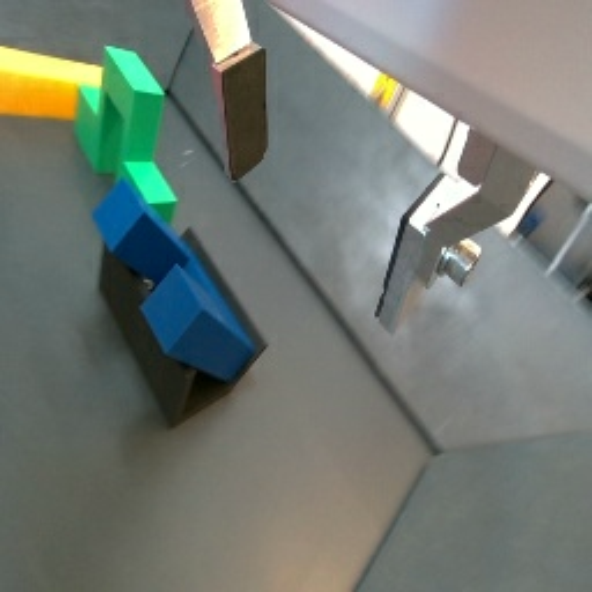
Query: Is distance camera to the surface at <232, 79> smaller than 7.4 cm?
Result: No.
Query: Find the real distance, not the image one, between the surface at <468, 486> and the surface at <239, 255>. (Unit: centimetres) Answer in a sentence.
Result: The real-world distance between the surface at <468, 486> and the surface at <239, 255> is approximately 29.2 cm.
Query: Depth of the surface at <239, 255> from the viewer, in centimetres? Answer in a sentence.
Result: The z-distance from the camera to the surface at <239, 255> is 42.5 cm.
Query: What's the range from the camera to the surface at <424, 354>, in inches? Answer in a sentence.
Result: The surface at <424, 354> lies at roughly 16.1 in from the camera.
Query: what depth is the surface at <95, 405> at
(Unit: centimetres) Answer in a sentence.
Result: From where the picture was taken, the surface at <95, 405> is about 25.0 cm away.
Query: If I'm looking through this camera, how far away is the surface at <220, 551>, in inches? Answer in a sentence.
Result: Measured from the camera, the surface at <220, 551> is 9.2 in away.
